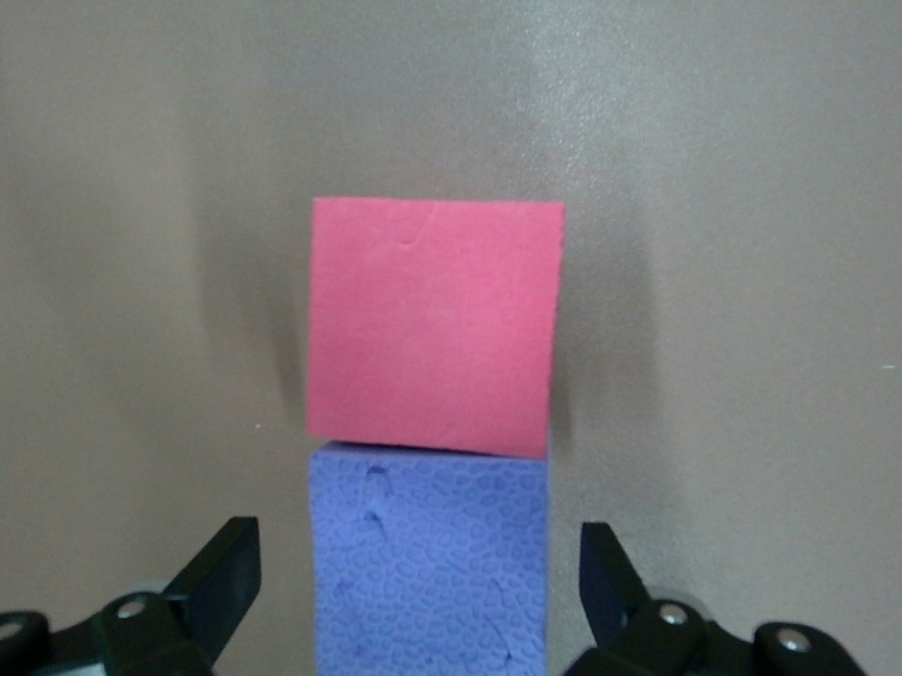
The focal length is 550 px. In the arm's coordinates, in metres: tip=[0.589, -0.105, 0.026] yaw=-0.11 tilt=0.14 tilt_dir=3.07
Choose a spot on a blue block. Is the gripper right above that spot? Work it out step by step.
Blue block: pixel (430, 538)
Spot straight below the gripper: (421, 550)
Offset right in the picture ≈ 0.009 m
Offset up in the picture ≈ 0.017 m
Picture right, in the arm's axes = (cos(yaw), sin(yaw)) = (cos(-0.11), sin(-0.11)) = (0.994, -0.110)
Picture up, in the arm's axes = (-sin(yaw), cos(yaw)) = (0.110, 0.994)
Move = offset right × picture right + offset up × picture up = 0.009 × (0.994, -0.110) + 0.017 × (0.110, 0.994) = (0.011, 0.016) m
New position = tip + move = (0.589, -0.105) + (0.011, 0.016) = (0.600, -0.089) m
Length of the move = √(0.011² + 0.016²) = 0.019 m
Lined up (within 0.02 m)? 0.019 < 0.02, so yes
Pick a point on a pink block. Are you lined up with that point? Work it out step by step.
Pink block: pixel (433, 295)
Spot straight below the gripper: (421, 550)
Offset right in the picture ≈ 0.012 m
Offset up in the picture ≈ 0.077 m
Picture right, in the arm's axes = (cos(yaw), sin(yaw)) = (cos(-0.11), sin(-0.11)) = (0.994, -0.110)
Picture up, in the arm's axes = (-sin(yaw), cos(yaw)) = (0.110, 0.994)
Move = offset right × picture right + offset up × picture up = 0.012 × (0.994, -0.110) + 0.077 × (0.110, 0.994) = (0.020, 0.075) m
New position = tip + move = (0.589, -0.105) + (0.020, 0.075) = (0.609, -0.030) m
Length of the move = √(0.020² + 0.075²) = 0.078 m
Lined up (within 0.02 m)? 0.078 ≥ 0.02, so no
